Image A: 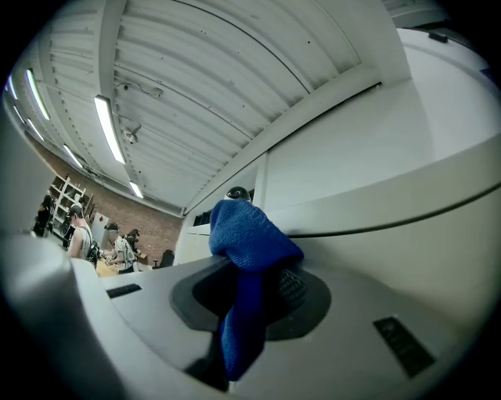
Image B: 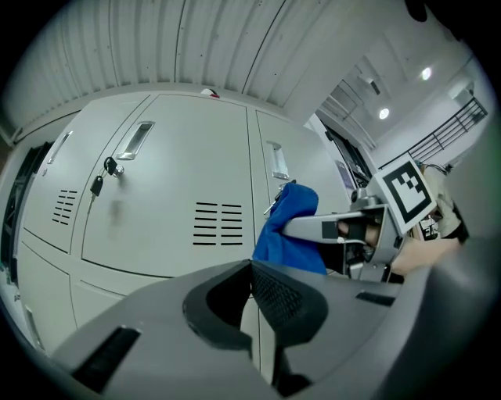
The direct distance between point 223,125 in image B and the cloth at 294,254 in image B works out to 27.8 cm.
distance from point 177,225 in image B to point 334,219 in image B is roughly 18.4 cm
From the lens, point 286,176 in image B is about 23.7 cm away.
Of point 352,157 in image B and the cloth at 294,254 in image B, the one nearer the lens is the cloth at 294,254 in image B.
